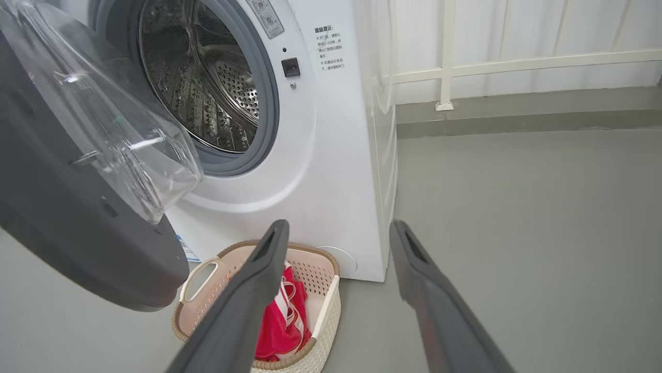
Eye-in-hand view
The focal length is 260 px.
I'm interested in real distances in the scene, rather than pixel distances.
point (358, 173) ↔ point (461, 17) distance: 1.060 m
nearest pick (point (512, 162), point (78, 176)): point (78, 176)
point (448, 113) to point (434, 87) straight line: 0.169 m
point (461, 17) distance from viewpoint: 1.005 m
